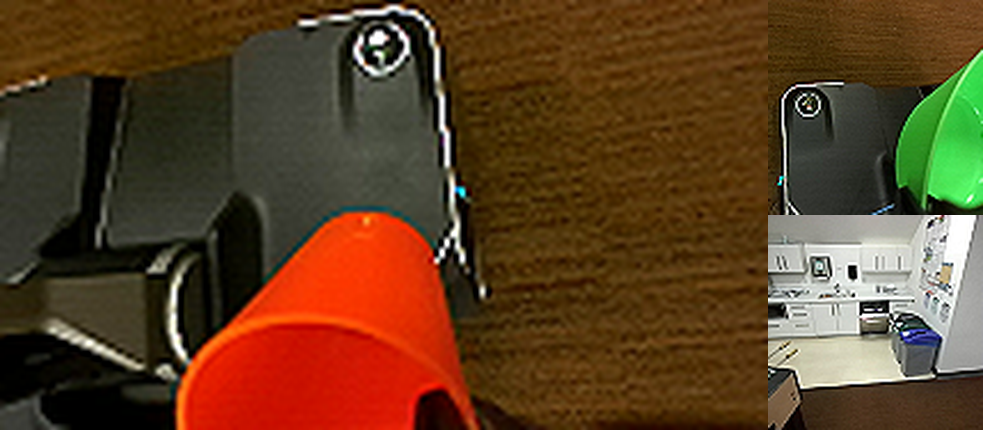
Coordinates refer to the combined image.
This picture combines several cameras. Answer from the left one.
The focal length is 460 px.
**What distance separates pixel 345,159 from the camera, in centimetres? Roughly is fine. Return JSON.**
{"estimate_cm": 46}

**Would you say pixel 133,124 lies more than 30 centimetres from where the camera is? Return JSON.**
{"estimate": true}

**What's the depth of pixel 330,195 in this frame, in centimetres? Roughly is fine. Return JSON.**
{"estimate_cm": 46}

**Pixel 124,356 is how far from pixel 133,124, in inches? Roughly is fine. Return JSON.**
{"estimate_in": 14}

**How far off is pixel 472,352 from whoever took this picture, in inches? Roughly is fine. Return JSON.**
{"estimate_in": 23}

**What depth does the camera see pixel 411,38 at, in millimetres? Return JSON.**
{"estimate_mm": 471}

